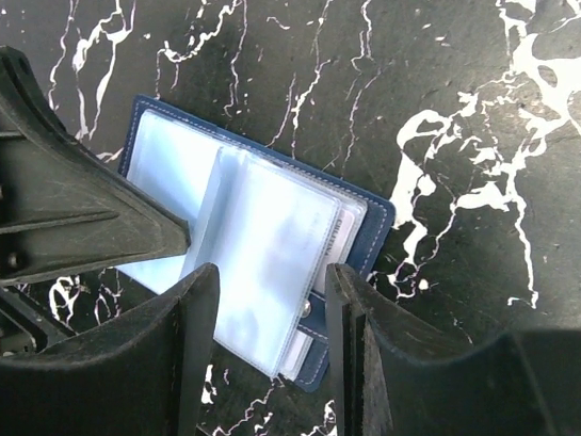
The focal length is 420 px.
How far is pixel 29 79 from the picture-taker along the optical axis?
0.196 meters

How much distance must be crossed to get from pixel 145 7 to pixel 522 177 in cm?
21.3

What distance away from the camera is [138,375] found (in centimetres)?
6.9

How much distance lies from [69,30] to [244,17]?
0.131 m

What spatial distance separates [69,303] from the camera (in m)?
0.297

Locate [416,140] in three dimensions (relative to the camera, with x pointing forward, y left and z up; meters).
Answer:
(0.177, -0.053, 0.033)

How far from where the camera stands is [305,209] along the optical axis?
7.32 inches

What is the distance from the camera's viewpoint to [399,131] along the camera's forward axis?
0.180 m

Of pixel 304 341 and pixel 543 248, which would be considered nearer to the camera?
pixel 543 248

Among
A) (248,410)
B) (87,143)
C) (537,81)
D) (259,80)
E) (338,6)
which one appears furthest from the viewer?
(87,143)

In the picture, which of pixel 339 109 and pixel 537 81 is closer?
pixel 537 81

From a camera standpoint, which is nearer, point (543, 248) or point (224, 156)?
point (543, 248)

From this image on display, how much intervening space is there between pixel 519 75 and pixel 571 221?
0.192ft

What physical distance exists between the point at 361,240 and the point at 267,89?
87mm

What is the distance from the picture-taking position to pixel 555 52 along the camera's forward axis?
0.498ft

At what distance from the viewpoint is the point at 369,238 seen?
0.187m

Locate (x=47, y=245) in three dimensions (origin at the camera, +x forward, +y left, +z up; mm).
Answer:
(187, 109, -12)

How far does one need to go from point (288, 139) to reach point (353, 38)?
0.053 m

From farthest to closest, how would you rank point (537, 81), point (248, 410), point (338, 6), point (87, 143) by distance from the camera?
point (87, 143) > point (248, 410) > point (338, 6) > point (537, 81)

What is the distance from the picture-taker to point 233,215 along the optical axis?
210 mm

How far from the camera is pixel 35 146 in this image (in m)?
0.176

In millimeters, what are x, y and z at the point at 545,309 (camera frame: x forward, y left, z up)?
(162, -100, -36)
